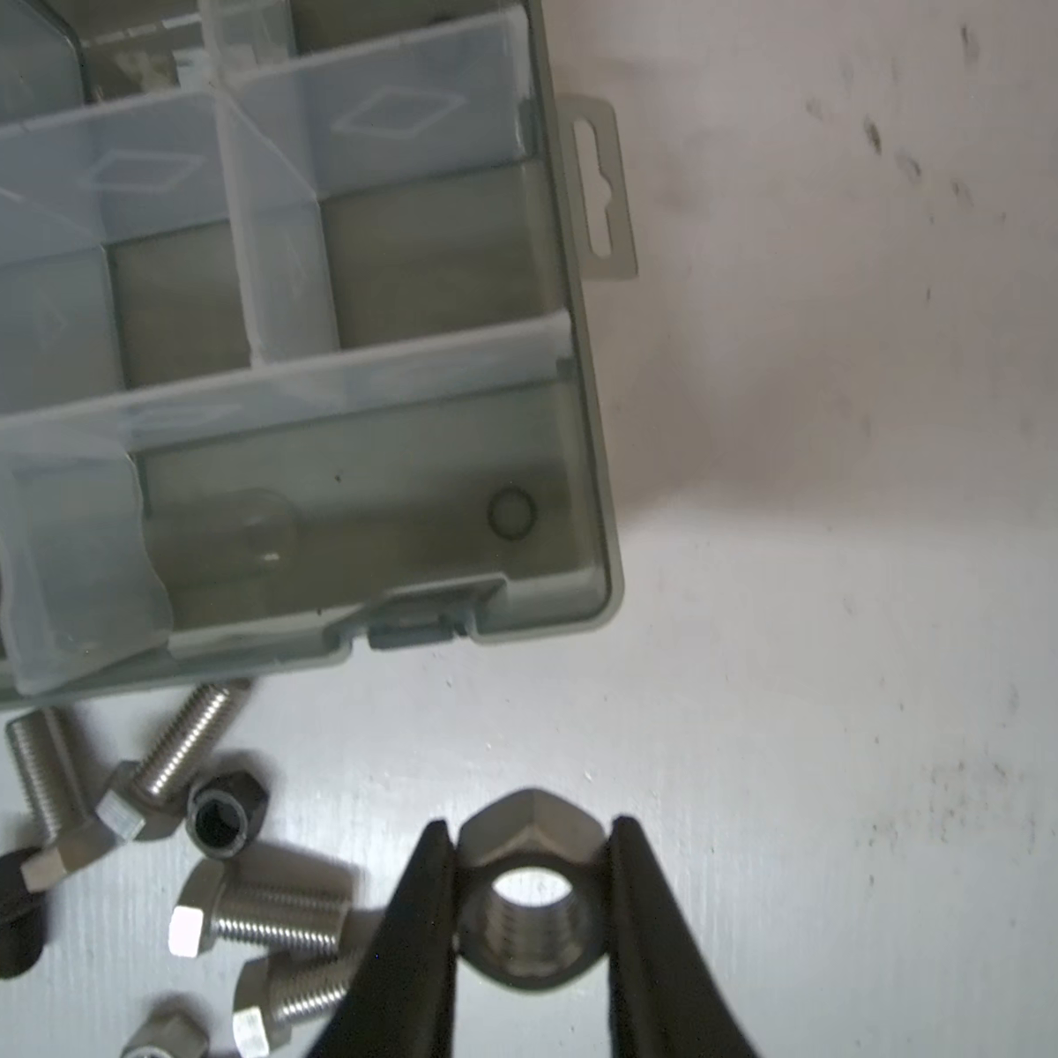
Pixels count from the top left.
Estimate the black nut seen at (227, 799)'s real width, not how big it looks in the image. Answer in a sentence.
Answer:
It measures about 2.4 centimetres.
